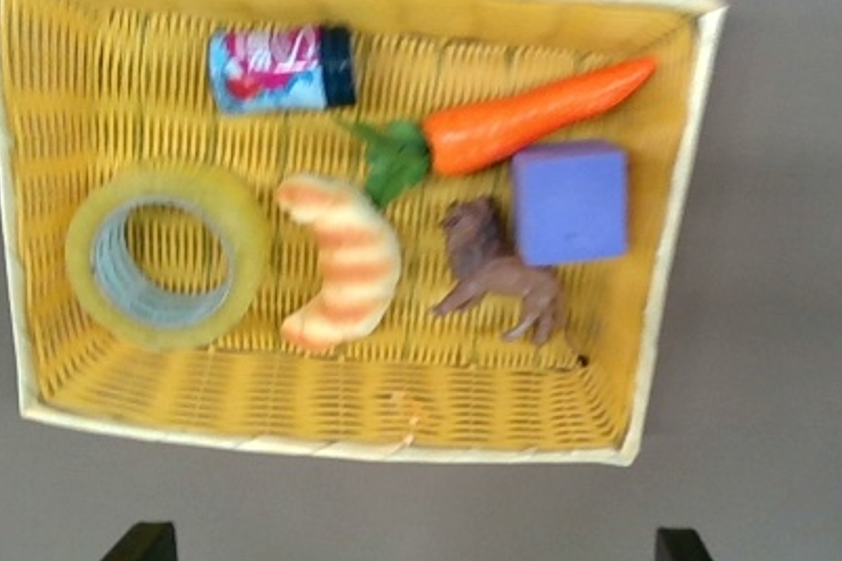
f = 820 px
pre-approach TCP alignment for the yellow basket @ <91, 32> (millimeters; count right and up as positive):
-213, 151
pre-approach TCP alignment for the carrot @ <469, 137> (millimeters; use signs: + is right and up):
9, 89
the tape @ <152, 316> left or right of hand:
left
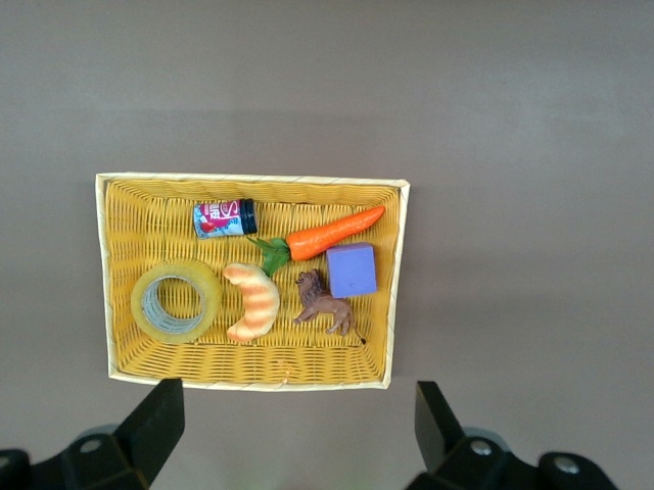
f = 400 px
the tape @ <165, 327> left or right of hand:
left
